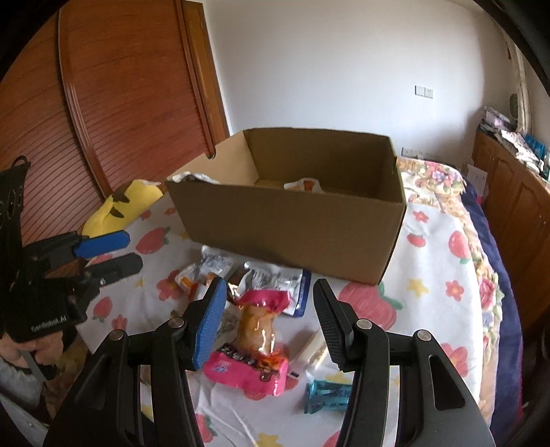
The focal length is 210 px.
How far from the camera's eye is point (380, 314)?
207mm

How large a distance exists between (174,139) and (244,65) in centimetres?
134.9

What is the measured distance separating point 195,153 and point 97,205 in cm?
62.3

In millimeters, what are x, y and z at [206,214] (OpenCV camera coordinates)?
(-85, -19, 280)

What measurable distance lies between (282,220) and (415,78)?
6.313 feet

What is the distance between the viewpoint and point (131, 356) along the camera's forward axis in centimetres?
5.7

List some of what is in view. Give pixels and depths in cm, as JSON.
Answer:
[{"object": "cardboard box", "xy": [292, 234], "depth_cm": 23.8}, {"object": "pink packet", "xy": [258, 344], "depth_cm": 18.0}, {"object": "teal packet", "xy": [327, 395], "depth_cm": 14.6}, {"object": "wooden louvred door", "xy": [120, 103], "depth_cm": 60.5}]

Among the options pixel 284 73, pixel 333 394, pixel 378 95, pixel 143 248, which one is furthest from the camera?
pixel 284 73

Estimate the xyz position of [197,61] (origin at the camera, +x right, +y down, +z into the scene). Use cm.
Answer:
(-41.0, -95.5, 88.0)

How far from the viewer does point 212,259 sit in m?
0.294

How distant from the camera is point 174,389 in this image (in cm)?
4.4

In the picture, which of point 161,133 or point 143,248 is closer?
point 143,248

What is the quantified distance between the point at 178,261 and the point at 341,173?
1.127 ft

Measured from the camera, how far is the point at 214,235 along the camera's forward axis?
12.18 inches

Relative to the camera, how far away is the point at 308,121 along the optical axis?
1822mm

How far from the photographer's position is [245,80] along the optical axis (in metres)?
1.736

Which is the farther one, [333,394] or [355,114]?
[355,114]

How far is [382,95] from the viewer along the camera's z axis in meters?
1.350
